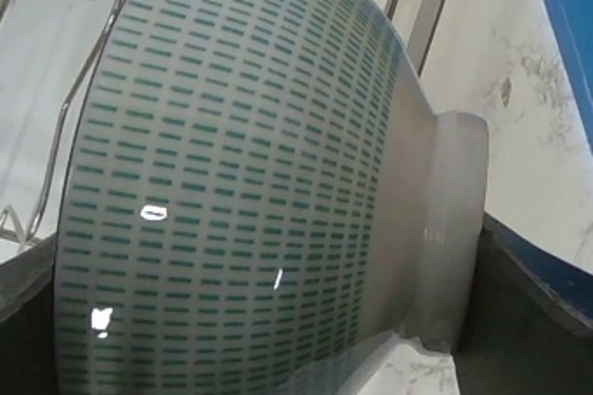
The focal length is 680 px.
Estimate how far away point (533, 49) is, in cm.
35.0
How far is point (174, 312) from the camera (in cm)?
9.2
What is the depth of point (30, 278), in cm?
9.6
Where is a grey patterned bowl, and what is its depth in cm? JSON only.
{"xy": [273, 215], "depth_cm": 9.6}
